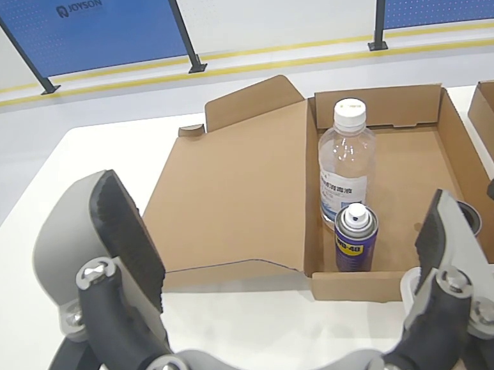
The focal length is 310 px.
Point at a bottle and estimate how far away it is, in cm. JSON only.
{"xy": [348, 146], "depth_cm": 30.4}
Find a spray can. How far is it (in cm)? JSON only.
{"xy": [356, 223], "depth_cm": 29.6}
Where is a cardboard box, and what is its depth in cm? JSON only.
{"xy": [231, 209], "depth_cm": 41.5}
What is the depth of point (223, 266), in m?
0.303
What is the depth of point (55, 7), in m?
2.271
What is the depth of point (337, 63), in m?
2.229
